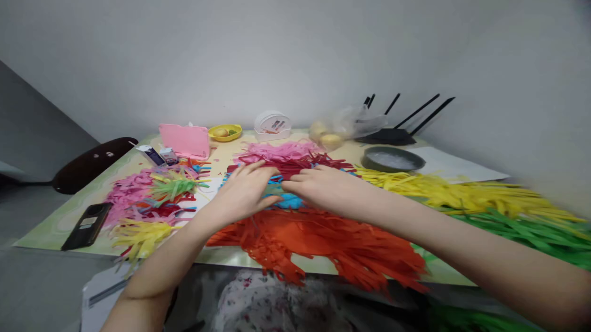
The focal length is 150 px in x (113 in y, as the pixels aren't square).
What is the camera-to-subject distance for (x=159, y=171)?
1.450ft

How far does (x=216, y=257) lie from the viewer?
32.4cm

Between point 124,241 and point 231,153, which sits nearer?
point 124,241

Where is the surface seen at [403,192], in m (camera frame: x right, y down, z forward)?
(0.296, 0.106, 0.589)

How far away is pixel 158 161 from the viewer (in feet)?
1.569

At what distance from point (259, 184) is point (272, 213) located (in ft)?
0.821

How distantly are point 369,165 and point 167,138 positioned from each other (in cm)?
84.2

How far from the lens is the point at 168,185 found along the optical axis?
40.4 cm

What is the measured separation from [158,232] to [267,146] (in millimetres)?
587

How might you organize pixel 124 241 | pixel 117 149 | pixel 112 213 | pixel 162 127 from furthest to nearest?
1. pixel 117 149
2. pixel 162 127
3. pixel 112 213
4. pixel 124 241

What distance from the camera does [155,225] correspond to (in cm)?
29.1

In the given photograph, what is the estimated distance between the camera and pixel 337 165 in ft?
2.201

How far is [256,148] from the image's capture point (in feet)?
2.239

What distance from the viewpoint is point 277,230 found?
1.286 ft

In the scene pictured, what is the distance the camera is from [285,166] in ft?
2.030

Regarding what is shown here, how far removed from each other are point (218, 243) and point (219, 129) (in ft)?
2.209

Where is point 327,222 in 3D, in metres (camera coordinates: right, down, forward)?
(0.076, 0.194, 0.441)

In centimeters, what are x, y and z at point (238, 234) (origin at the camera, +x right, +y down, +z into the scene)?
(-13.4, 23.1, 35.5)

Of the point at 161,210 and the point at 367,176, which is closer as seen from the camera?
the point at 161,210

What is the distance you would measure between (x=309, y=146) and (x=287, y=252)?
0.558 m

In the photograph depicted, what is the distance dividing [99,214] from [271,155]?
0.654 metres

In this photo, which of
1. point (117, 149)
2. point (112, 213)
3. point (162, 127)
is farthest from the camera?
point (117, 149)
